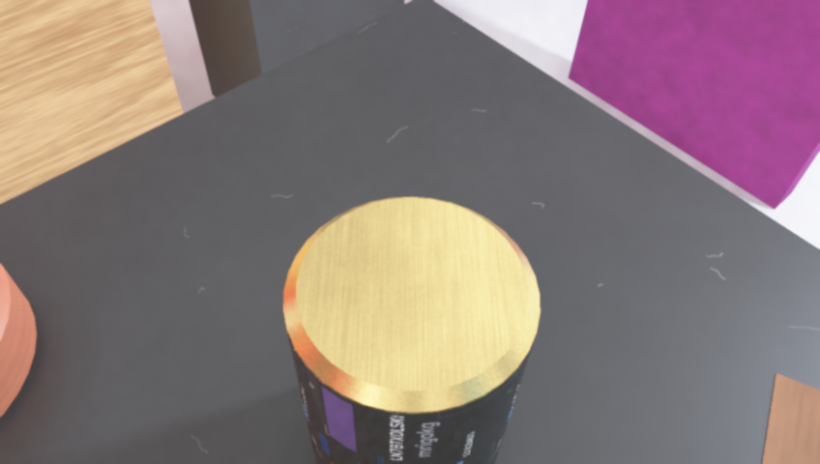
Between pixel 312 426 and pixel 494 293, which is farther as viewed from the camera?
pixel 312 426

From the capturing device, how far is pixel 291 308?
0.20m

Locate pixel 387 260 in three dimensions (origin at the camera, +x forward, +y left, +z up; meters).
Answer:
(0.206, 0.007, -0.008)

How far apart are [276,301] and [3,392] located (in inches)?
4.52

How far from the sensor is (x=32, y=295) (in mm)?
325

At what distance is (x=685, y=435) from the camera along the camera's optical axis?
0.29 meters

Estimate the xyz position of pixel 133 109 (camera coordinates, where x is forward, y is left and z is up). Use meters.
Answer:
(1.205, 0.473, 0.210)

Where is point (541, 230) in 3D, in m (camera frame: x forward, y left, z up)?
(0.356, -0.067, 0.001)

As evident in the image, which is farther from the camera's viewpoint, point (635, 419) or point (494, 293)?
point (635, 419)

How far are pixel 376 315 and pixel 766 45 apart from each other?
1.37 m

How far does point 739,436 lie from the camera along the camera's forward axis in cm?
29.0

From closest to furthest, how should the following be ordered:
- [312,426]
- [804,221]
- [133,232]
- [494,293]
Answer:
1. [494,293]
2. [312,426]
3. [133,232]
4. [804,221]

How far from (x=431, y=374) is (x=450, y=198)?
0.19m

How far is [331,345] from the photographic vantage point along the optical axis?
187mm

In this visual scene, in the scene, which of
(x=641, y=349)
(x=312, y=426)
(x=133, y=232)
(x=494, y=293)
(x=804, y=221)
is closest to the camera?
(x=494, y=293)

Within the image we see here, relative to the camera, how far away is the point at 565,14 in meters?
1.94

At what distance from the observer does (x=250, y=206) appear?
1.187 ft

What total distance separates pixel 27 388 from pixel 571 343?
0.23 meters

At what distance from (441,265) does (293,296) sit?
4.3cm

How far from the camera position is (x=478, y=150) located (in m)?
0.39

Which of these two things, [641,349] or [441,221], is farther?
[641,349]

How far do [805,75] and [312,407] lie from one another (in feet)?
4.49

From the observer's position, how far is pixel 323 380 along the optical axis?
185mm
